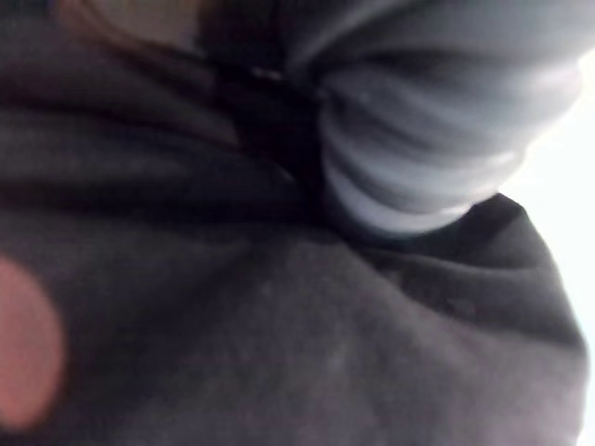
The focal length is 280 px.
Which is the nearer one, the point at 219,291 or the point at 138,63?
the point at 219,291

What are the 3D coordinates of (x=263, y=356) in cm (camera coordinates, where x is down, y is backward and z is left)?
(3.9, -8.8, 1.3)

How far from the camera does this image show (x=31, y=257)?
0.221 feet

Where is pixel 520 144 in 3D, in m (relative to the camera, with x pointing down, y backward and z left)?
(-0.023, -0.074, -0.057)

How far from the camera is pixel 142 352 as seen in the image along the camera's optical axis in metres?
0.08

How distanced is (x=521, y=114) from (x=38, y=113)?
135mm

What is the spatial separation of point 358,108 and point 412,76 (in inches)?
0.63

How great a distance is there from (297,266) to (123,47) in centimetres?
10.5

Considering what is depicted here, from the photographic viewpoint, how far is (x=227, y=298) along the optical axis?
88 mm

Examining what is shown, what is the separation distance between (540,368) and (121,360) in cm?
11.5

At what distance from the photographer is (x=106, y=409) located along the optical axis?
55 mm

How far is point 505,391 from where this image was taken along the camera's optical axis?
7.5 cm

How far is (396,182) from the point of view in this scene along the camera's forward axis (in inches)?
3.38

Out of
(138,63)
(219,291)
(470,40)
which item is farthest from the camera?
(138,63)

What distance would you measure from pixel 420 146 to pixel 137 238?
8.3 cm

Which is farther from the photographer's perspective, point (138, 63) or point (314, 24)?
point (138, 63)

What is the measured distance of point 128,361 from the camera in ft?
0.24

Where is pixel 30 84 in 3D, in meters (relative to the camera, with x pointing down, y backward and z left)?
(-0.051, -0.096, 0.095)

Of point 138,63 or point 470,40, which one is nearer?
point 470,40

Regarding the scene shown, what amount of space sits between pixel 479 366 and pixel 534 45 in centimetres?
8.1

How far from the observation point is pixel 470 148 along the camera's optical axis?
7.5cm

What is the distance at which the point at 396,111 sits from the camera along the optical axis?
0.07 m

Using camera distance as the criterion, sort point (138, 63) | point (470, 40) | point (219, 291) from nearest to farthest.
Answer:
point (470, 40) → point (219, 291) → point (138, 63)
